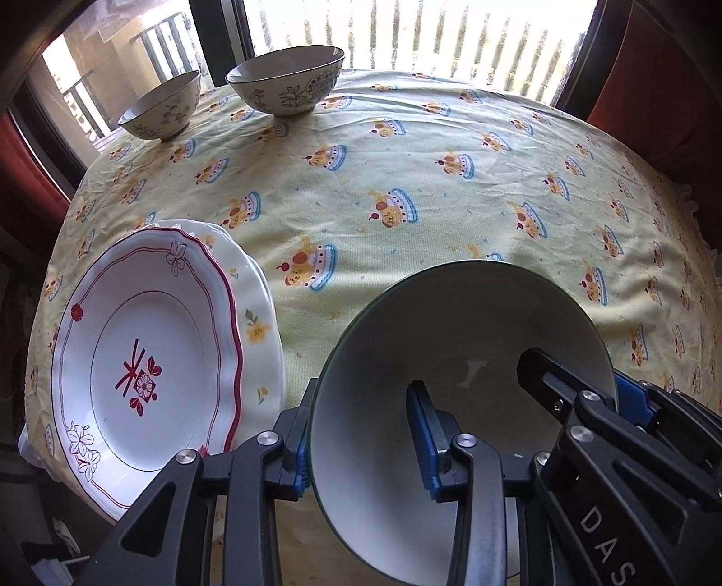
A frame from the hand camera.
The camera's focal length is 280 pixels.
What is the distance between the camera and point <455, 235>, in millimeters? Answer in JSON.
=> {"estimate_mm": 188}
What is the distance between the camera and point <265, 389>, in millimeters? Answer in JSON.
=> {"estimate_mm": 112}
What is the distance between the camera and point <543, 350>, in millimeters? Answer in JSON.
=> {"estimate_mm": 105}
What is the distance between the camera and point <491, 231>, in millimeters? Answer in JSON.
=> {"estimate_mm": 190}
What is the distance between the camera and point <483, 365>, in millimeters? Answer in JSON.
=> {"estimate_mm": 116}
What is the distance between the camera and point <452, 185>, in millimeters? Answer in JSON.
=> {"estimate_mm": 206}
